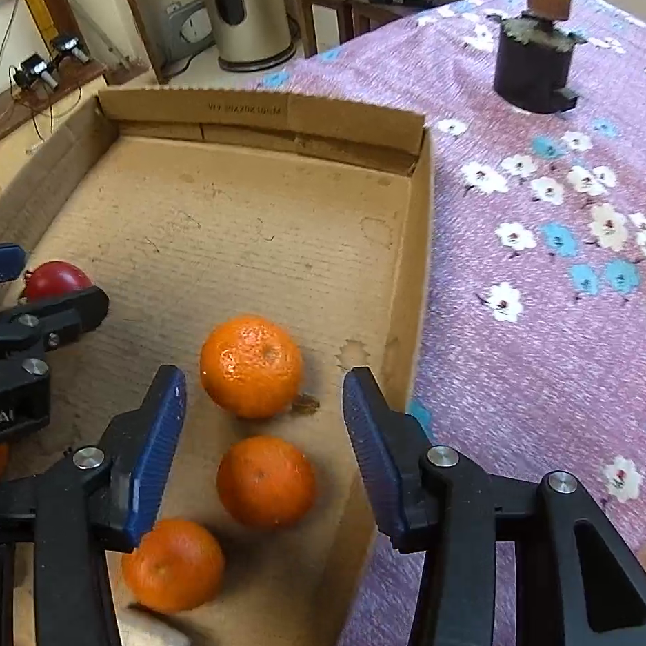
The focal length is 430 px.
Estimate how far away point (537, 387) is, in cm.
14.2
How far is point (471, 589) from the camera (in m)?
0.043
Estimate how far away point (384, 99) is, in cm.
25.9
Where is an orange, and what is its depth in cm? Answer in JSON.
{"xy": [251, 365], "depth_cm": 13.7}
